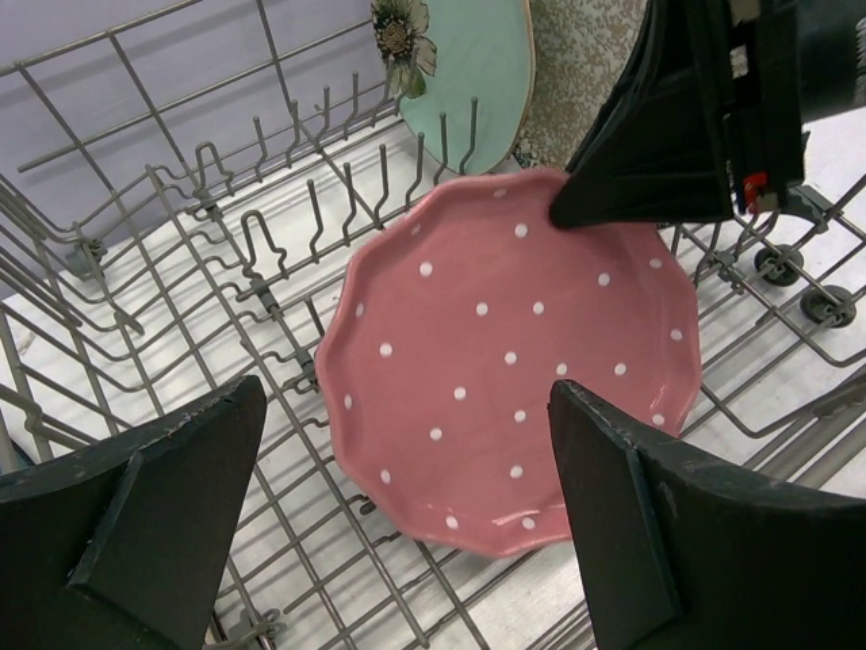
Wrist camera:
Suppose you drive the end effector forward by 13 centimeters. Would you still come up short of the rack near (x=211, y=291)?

Yep.

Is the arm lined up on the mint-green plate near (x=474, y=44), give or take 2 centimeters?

Nope.

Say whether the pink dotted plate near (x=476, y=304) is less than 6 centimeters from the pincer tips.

Nope.

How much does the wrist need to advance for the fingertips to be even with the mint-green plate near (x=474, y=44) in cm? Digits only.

31.4

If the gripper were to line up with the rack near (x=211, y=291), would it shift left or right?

left

